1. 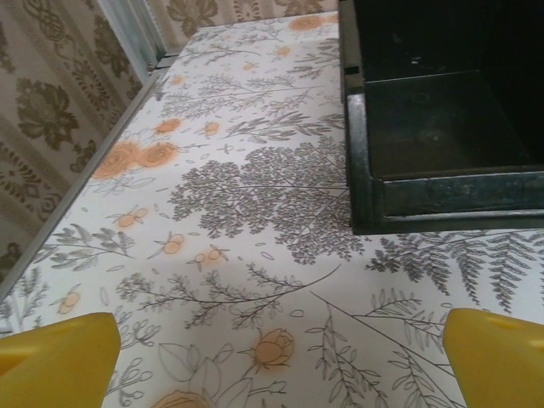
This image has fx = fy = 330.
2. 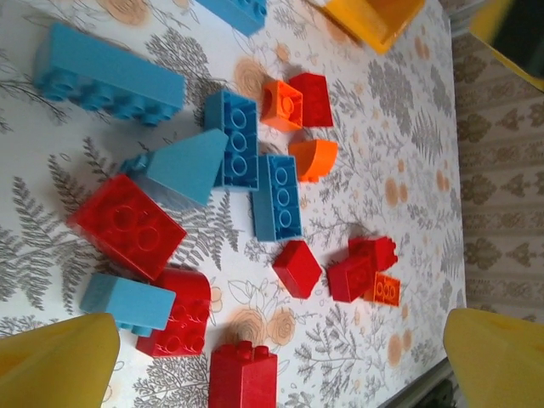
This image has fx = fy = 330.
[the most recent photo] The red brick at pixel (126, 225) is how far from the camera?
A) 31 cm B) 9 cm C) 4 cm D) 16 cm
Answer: D
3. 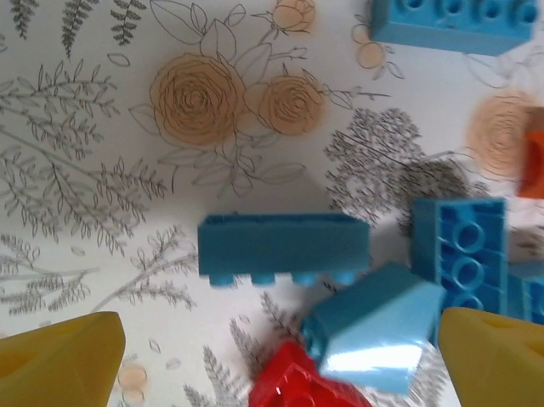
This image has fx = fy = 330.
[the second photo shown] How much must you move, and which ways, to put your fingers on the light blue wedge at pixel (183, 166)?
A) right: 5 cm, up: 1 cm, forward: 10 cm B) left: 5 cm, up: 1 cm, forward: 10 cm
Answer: B
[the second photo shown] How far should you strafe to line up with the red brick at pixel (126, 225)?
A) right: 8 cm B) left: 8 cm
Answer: B
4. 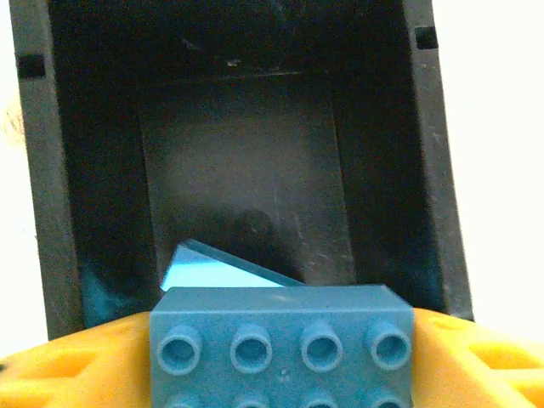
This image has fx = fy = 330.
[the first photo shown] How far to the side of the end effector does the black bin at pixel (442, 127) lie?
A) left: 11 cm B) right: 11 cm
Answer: B
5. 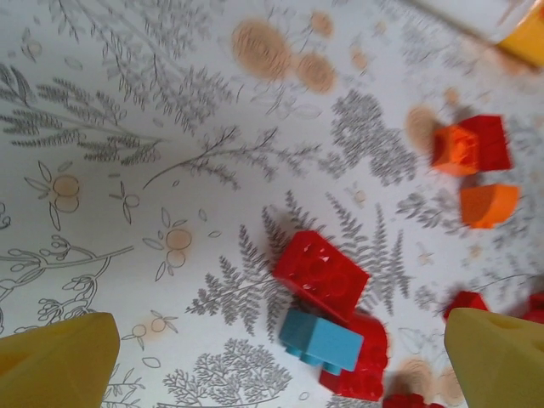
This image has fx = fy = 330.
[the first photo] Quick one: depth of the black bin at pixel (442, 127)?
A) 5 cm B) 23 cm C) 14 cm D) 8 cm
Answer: B
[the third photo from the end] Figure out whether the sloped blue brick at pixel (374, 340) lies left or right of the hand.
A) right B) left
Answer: A
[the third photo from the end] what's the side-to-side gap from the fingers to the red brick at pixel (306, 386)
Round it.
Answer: right: 1 cm
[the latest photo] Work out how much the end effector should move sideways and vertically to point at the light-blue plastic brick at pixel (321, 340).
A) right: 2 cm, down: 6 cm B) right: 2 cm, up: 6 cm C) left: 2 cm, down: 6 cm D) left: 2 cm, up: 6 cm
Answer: A
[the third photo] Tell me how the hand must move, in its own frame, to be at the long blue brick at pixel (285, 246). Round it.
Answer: right: 0 cm, up: 1 cm, forward: 3 cm
